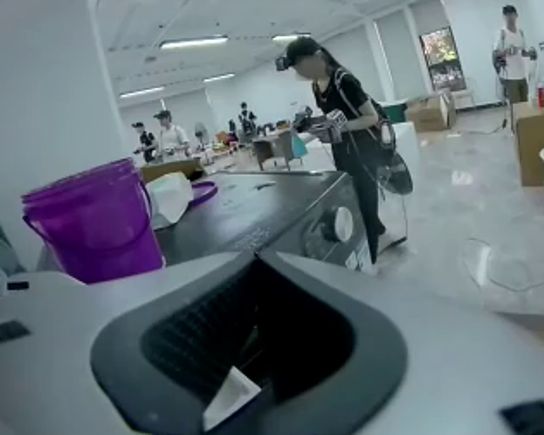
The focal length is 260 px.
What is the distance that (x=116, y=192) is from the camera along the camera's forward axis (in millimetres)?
291

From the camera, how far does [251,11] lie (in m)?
3.105

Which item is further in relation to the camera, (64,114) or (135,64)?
(135,64)

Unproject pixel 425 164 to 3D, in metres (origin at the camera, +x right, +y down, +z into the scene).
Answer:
(2.009, -0.577, 3.101)

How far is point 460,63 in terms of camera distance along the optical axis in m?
3.551

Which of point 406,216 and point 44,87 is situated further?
point 406,216

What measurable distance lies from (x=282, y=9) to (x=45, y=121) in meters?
3.879

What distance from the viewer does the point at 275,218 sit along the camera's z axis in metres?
0.444

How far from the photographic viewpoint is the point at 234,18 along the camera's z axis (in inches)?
125.50

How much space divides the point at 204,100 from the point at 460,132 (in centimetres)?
451.5

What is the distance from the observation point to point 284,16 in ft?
11.584

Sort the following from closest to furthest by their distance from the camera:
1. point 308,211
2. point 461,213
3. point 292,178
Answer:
point 308,211 → point 292,178 → point 461,213

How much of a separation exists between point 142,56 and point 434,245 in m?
4.435

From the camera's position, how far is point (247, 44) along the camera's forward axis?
12.473ft

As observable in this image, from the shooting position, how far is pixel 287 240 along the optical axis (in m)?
0.405

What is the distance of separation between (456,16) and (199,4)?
4432 millimetres

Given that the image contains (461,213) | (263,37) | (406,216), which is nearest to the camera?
(461,213)

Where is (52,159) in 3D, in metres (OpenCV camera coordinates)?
(-1.287, -0.245, 1.238)

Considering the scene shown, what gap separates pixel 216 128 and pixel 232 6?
239.2cm

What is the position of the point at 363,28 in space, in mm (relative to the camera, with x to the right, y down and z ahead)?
(1821, -3438, 3869)

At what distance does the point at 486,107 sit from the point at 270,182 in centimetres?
535.7

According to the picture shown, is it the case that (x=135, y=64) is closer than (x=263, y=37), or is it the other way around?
(x=135, y=64)

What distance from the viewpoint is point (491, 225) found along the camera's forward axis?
1.751 metres
